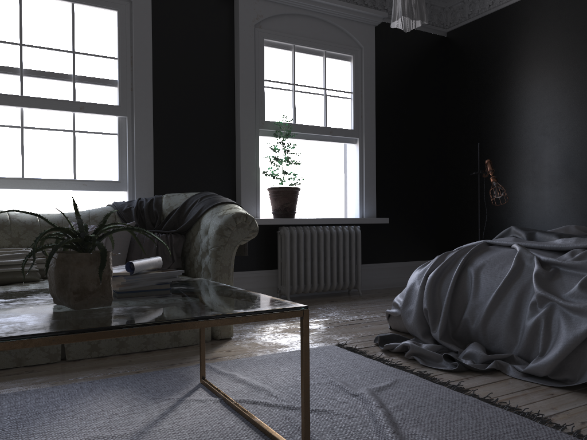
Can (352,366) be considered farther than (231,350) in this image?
No

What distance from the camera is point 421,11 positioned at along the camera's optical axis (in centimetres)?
253

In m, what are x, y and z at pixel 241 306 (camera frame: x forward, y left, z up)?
(1.78, 0.18, -0.27)

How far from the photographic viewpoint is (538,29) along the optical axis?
5.93 metres

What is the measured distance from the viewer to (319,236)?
18.7ft

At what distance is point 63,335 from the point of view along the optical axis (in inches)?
54.5

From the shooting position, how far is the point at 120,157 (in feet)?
16.2

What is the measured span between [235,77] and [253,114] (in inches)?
17.8

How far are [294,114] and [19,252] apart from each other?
331cm

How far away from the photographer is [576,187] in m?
5.56

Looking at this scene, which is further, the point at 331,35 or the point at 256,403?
the point at 331,35

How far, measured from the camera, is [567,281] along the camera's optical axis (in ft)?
9.31

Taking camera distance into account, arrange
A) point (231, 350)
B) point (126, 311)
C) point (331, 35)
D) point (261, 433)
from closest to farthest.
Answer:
point (126, 311)
point (261, 433)
point (231, 350)
point (331, 35)

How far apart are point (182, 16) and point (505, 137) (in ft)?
13.4

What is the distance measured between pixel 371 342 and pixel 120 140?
3087 mm

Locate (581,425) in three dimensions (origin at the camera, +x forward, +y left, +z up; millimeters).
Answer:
(2119, -1201, -814)

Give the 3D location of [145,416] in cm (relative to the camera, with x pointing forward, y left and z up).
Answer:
(224, 65, -82)

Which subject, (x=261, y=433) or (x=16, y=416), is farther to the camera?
(x=16, y=416)

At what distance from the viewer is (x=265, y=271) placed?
18.9 ft

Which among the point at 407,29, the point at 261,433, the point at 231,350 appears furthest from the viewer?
the point at 231,350

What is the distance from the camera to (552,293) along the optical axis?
2822 millimetres

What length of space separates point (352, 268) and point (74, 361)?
344cm

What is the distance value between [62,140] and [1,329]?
3.71 metres
